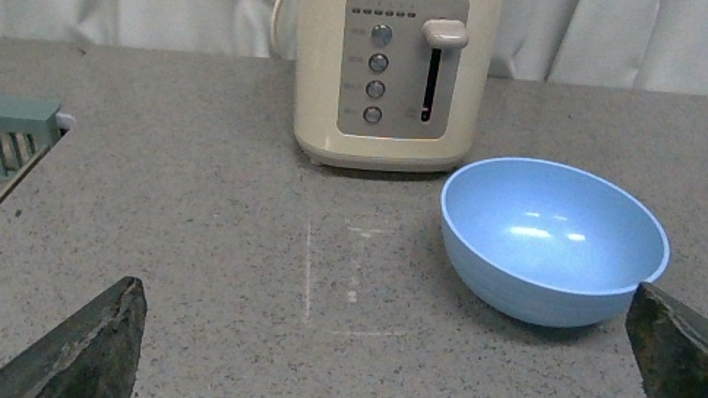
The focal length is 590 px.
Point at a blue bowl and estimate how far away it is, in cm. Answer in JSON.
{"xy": [556, 248], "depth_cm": 41.7}
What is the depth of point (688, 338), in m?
0.083
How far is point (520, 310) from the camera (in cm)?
33.5
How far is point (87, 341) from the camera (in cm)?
7.9
